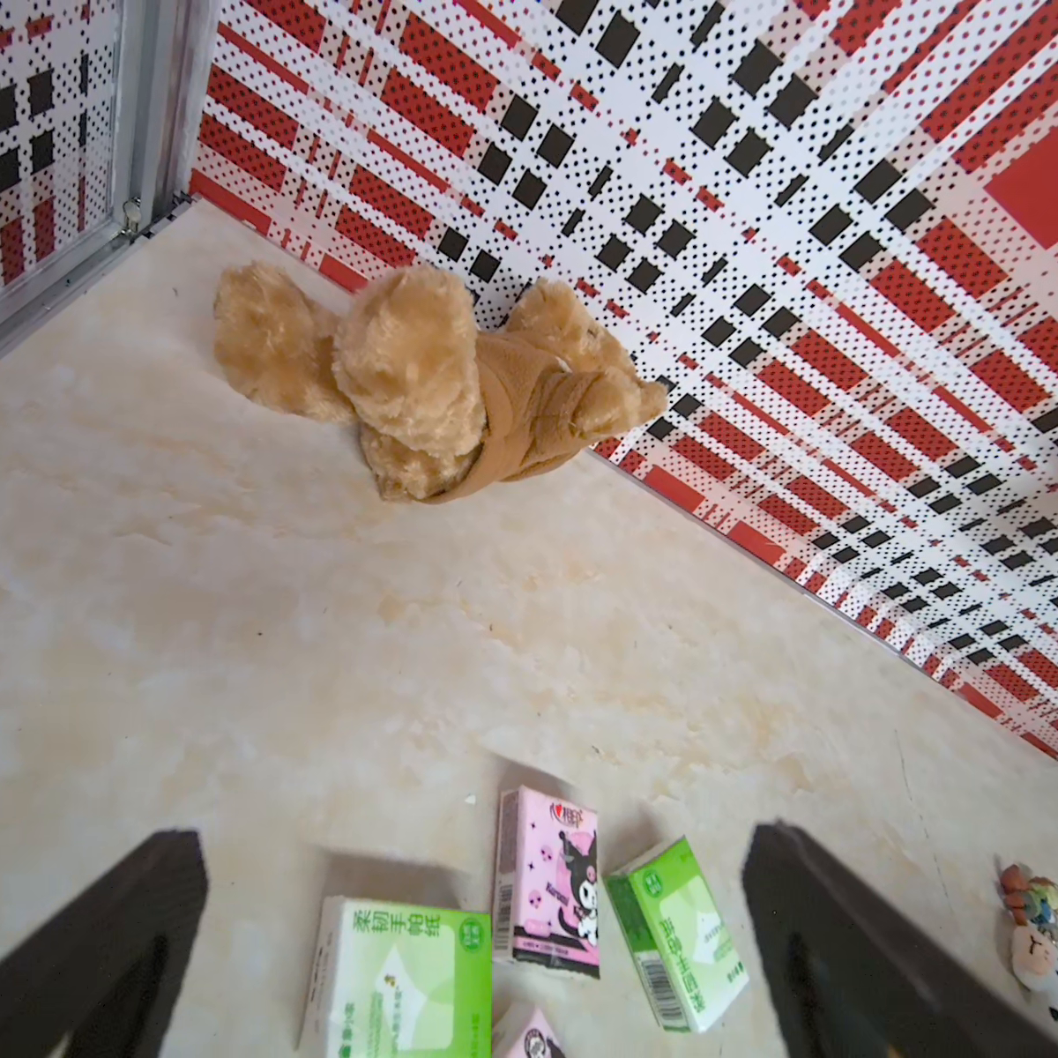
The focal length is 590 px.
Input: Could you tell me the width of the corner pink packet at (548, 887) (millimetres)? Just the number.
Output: 56
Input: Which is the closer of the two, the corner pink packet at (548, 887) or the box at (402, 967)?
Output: box
